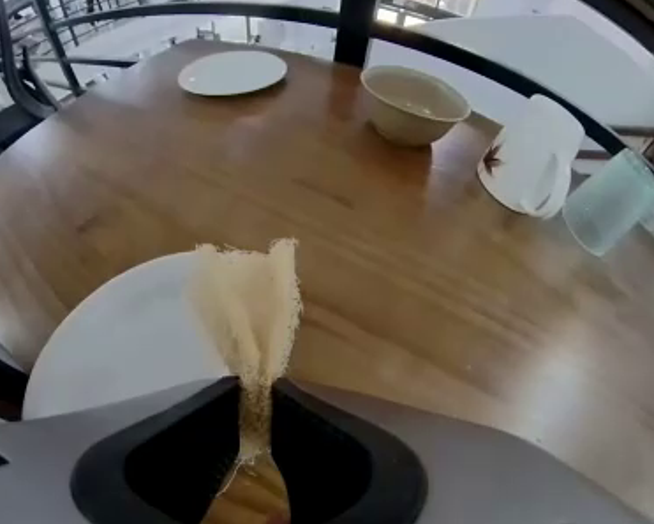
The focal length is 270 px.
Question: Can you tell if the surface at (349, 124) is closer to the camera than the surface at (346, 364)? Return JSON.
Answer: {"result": false}

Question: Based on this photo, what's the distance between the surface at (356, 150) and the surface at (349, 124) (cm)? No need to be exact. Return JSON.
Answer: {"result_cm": 5}

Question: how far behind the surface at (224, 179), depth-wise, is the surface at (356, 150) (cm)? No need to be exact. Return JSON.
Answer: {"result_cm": 4}

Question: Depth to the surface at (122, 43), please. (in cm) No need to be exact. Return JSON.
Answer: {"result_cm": 211}

